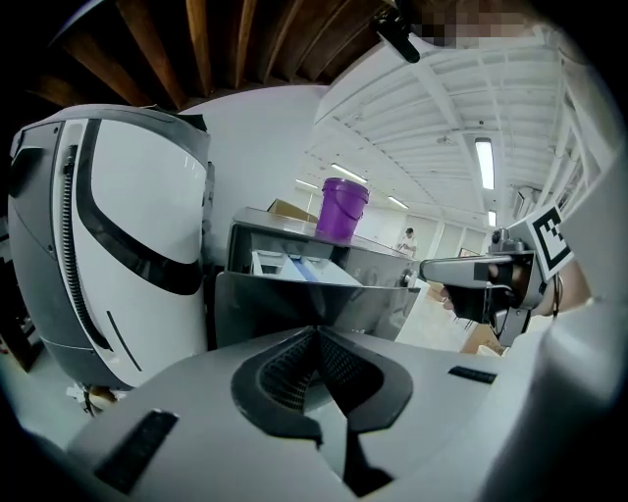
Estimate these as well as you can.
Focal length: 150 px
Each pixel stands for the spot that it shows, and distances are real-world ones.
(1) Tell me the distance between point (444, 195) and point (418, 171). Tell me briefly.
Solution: Best guess: 1.3 metres.
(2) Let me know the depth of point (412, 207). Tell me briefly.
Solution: Around 5.0 metres.
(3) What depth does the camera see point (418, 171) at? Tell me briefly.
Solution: Around 2.7 metres.
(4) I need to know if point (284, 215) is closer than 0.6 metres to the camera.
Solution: nope
